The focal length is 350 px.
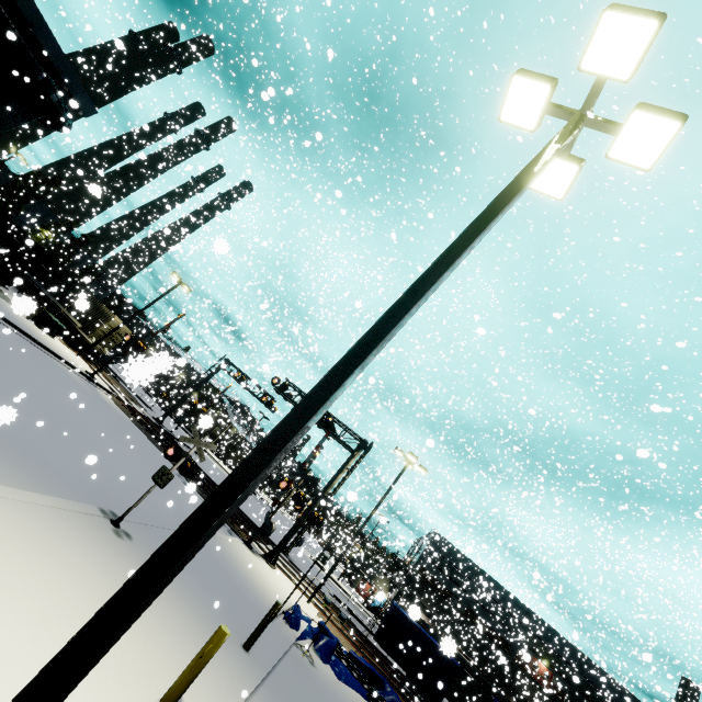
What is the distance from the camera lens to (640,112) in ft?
15.8

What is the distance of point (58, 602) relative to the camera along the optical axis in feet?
16.5

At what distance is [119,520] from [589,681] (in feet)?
224

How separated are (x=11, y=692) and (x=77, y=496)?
6.41 m

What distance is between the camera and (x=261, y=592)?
13.6 m

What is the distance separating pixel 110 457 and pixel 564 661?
6547 centimetres

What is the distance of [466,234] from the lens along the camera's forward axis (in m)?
3.92

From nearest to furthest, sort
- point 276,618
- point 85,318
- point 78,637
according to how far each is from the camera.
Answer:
1. point 78,637
2. point 276,618
3. point 85,318

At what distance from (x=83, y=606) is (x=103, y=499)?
18.0ft

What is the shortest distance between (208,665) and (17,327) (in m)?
20.7

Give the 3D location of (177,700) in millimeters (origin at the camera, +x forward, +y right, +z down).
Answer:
(4883, -2419, 4860)

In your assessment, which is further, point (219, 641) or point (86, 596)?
point (86, 596)

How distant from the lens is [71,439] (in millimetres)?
12000

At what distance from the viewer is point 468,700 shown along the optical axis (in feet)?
84.1

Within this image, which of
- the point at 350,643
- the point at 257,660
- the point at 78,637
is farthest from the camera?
the point at 350,643

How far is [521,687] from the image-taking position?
47.5 m

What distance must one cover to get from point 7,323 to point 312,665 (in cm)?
2160

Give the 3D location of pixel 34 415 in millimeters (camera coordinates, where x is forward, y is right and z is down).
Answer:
(11141, -10044, 2037)

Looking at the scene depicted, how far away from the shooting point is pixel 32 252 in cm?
3481

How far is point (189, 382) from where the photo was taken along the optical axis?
6266 cm

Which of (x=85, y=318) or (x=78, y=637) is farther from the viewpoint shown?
(x=85, y=318)

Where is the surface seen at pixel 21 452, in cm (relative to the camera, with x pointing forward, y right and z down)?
(848, -797, 245)
